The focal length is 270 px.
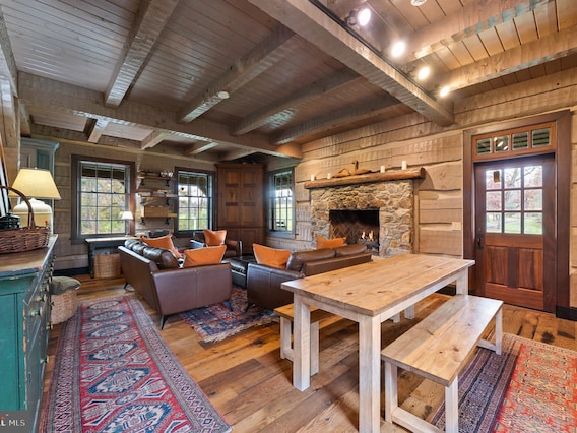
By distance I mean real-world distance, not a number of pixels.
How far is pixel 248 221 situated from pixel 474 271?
16.5 ft

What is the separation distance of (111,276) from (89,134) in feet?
8.92

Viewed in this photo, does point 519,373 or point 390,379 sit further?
point 519,373

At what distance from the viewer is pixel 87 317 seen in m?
3.00

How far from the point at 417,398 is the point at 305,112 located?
12.9ft

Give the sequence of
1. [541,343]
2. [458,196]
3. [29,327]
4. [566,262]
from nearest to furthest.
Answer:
1. [29,327]
2. [541,343]
3. [566,262]
4. [458,196]

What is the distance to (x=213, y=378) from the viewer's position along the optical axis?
1.96 meters

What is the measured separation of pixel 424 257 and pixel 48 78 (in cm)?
475

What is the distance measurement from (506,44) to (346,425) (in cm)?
357

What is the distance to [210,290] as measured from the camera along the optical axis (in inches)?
121

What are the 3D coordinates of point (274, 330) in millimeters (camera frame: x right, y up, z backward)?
(-142, -1169, -2724)

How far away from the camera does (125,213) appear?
5.39 m

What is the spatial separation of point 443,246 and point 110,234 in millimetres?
6310

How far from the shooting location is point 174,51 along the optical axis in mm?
2649

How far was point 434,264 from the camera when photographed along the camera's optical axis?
251cm

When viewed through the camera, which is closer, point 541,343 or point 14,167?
point 541,343

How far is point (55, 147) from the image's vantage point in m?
4.28

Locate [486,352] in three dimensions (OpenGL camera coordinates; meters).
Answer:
(1.74, -1.20, -2.38)

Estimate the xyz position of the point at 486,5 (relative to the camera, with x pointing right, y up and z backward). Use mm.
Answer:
(1475, 1575, -2016)

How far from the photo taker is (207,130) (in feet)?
15.0

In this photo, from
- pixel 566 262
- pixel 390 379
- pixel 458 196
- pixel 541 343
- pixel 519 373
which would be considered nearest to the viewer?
pixel 390 379

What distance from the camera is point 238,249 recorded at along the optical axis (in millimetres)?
5609

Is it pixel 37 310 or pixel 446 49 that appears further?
pixel 446 49
